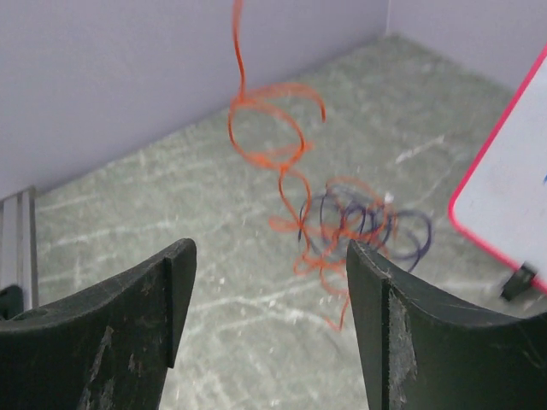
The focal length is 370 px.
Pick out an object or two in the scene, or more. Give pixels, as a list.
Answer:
- orange strand [257,128]

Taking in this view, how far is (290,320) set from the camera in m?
0.379

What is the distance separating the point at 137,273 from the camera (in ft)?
0.343

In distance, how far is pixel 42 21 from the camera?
477 mm

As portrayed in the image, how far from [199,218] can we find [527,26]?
503 millimetres

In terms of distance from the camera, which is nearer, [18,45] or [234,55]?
[18,45]

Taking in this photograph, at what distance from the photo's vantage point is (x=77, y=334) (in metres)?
0.066

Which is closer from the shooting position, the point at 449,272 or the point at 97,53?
the point at 449,272

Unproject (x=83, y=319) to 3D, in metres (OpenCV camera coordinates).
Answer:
(-0.036, 0.022, 0.071)

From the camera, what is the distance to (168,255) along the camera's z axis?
0.120 meters

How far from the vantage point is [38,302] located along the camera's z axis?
0.462 metres

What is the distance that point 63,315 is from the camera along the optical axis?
7.4 cm

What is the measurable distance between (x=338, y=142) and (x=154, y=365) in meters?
0.470

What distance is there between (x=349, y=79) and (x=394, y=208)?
290 millimetres

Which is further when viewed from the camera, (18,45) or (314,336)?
(18,45)

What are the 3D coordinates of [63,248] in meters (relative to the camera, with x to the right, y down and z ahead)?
(-0.286, 0.060, 0.512)

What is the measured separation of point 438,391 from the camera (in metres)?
0.062

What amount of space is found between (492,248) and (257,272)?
0.244 meters
